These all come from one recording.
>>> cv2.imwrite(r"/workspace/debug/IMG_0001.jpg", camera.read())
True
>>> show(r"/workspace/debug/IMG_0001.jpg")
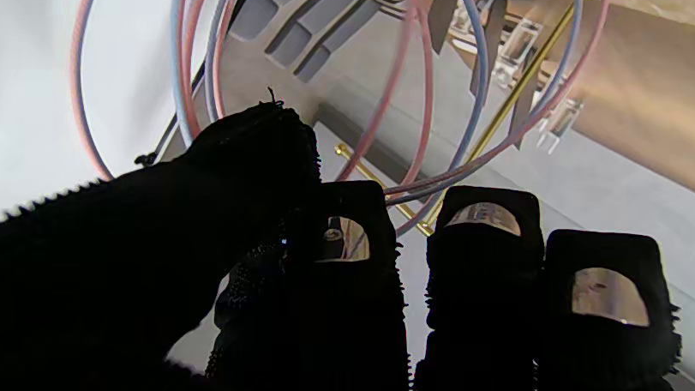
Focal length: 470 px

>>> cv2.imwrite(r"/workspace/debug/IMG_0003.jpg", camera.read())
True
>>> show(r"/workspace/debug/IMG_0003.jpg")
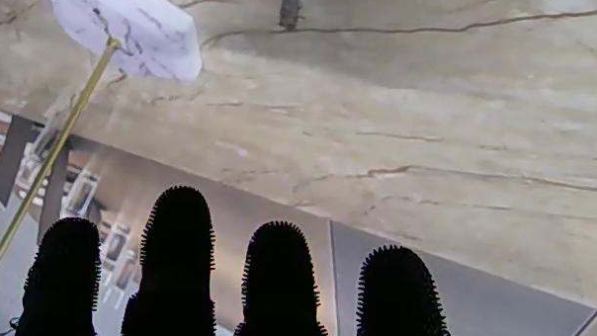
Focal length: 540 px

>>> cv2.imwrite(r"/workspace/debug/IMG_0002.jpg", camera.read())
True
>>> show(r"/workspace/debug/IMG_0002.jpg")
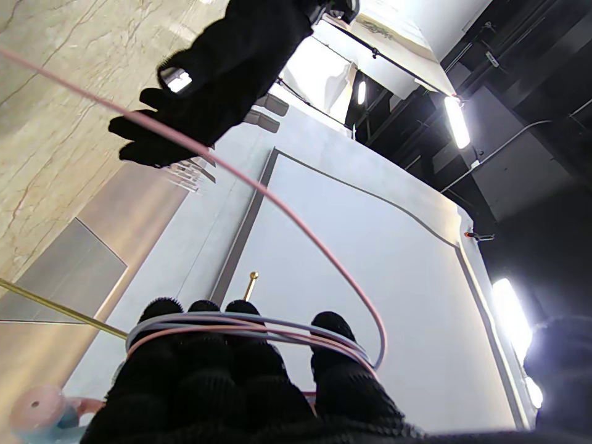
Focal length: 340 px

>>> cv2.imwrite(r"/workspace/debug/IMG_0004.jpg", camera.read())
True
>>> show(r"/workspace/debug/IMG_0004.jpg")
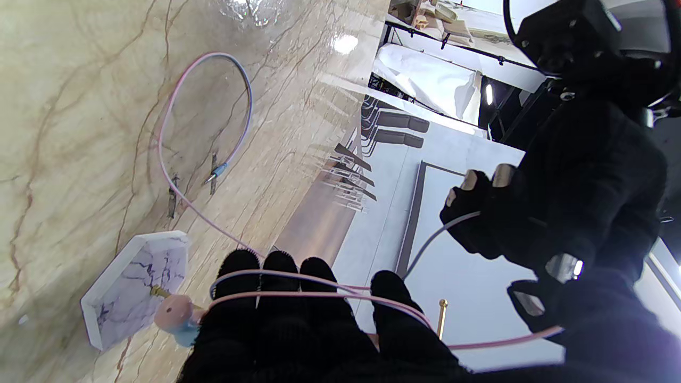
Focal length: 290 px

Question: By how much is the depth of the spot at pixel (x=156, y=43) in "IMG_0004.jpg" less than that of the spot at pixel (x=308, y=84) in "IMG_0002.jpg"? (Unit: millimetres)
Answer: 3774

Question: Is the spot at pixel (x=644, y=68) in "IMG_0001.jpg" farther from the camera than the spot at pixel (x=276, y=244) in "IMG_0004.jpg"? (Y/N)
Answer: N

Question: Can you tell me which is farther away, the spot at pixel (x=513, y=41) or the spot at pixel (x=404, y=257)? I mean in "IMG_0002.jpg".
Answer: spot at pixel (x=513, y=41)

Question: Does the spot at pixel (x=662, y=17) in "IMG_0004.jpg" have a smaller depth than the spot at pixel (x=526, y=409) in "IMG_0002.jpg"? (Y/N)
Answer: Y

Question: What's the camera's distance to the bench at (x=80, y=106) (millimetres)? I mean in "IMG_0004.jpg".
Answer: 147

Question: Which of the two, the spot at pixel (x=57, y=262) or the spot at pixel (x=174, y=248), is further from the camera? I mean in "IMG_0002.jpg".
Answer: spot at pixel (x=174, y=248)

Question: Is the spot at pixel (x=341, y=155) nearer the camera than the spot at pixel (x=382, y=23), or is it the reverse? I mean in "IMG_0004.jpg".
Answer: spot at pixel (x=382, y=23)

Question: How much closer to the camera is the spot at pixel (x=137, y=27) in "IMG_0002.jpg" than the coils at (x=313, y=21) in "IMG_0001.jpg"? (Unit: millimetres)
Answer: 491

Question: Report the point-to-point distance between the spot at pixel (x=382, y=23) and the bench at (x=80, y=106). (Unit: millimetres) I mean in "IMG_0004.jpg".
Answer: 864

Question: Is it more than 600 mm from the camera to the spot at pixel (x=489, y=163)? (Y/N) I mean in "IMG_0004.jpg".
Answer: Y

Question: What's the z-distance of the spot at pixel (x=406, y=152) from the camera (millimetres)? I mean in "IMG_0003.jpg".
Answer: 321

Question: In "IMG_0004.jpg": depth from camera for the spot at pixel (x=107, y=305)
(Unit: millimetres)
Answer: 197

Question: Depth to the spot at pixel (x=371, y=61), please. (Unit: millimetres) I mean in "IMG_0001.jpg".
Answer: 778

